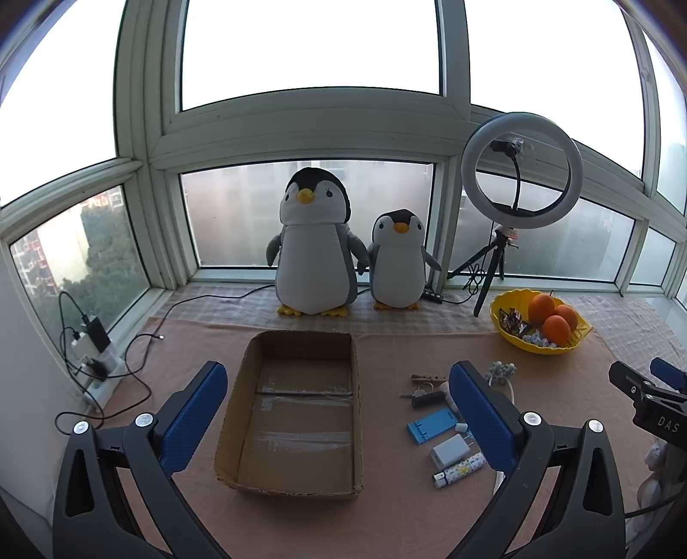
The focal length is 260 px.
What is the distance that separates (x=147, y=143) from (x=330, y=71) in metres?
0.459

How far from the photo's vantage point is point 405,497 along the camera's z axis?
0.249 metres

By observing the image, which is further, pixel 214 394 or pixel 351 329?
pixel 351 329

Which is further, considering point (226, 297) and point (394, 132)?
point (226, 297)

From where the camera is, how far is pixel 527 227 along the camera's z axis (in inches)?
17.28

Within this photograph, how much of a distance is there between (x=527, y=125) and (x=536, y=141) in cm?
18.3

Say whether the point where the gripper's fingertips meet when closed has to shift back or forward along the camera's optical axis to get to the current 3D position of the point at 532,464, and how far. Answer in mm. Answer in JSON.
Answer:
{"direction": "back", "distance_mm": 86}

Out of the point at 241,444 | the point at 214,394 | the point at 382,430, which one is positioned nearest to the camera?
the point at 214,394

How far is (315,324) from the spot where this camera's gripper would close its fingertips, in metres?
0.421

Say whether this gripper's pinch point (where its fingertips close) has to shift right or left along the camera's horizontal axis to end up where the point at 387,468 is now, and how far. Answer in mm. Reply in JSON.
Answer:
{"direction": "right", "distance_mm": 64}

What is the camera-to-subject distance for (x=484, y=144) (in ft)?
1.149

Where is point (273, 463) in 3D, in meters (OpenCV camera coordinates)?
(-0.087, 0.235, 0.289)

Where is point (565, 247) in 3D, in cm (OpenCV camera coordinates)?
(71.6, -12.3, 60.2)

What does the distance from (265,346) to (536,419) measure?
1.419 feet

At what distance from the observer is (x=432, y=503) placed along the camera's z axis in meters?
0.236

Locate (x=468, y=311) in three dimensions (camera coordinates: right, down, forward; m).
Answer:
(0.306, 0.059, 0.573)

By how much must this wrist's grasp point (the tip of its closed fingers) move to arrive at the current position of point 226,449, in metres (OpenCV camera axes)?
(-0.139, 0.168, 0.134)

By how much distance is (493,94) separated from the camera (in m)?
0.412

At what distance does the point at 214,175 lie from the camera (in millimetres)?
562

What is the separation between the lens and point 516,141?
392mm

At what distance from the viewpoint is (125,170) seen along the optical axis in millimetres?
410

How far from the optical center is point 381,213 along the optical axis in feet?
1.954

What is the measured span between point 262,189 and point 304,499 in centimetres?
61.1

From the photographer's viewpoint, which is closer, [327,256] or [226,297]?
[327,256]

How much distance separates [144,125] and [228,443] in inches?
27.19

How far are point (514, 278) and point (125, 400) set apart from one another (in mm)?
995

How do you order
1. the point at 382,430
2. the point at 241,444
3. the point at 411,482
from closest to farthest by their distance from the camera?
the point at 411,482
the point at 241,444
the point at 382,430
